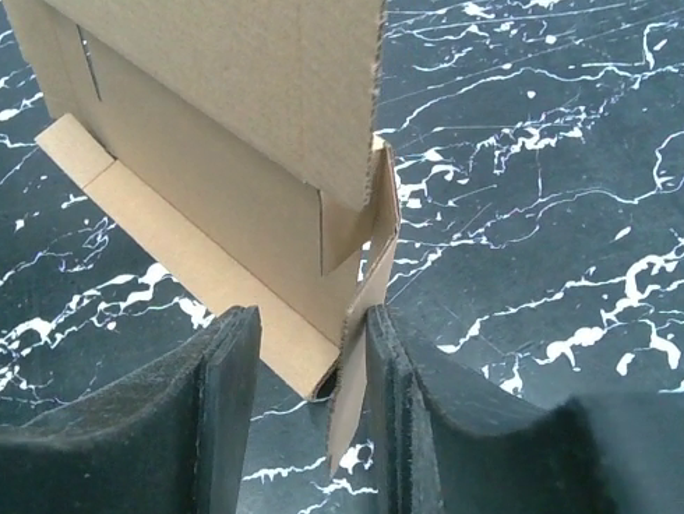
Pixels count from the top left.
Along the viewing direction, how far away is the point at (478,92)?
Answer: 332 mm
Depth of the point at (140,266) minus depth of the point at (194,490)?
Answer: 197 mm
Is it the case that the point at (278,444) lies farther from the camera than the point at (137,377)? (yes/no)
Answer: Yes
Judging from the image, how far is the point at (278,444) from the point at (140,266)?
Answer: 127 mm
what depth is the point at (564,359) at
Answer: 253 mm
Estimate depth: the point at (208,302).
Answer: 281 mm
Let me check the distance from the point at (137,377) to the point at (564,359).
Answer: 211 mm
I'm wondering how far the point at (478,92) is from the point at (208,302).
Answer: 201 mm
